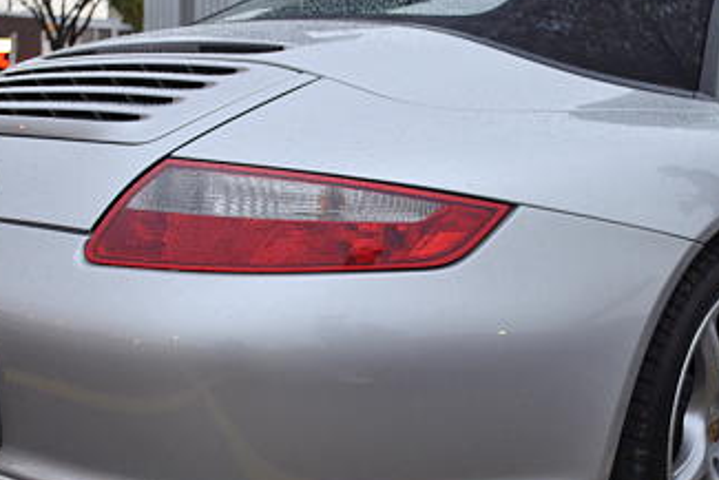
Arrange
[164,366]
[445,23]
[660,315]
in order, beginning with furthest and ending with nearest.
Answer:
[445,23], [660,315], [164,366]

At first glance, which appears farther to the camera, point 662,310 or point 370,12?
point 370,12

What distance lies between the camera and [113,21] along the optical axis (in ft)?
236

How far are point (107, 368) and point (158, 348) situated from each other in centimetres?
9

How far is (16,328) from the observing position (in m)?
1.78

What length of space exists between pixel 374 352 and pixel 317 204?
236 mm

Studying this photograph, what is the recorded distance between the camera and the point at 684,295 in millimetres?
2002

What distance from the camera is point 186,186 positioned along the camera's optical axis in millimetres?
1789

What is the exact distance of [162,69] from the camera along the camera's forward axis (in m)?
2.17

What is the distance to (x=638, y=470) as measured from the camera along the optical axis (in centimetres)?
193

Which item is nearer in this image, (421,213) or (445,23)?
(421,213)

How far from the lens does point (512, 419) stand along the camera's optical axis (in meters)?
1.78

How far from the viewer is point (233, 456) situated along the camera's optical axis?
1690 millimetres

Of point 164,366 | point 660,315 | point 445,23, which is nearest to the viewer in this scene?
point 164,366

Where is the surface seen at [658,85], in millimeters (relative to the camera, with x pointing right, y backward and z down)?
(586, -2285, -304)

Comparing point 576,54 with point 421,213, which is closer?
point 421,213

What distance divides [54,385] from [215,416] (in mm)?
268

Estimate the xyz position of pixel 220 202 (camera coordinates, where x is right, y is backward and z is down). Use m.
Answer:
(-0.21, -1.76, -0.06)

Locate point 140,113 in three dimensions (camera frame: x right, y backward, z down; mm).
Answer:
(-362, -1980, -209)

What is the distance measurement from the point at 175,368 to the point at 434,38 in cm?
86

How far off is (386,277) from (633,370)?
1.56ft

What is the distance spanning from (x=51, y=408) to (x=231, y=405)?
305mm

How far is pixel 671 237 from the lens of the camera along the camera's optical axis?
1.95 m
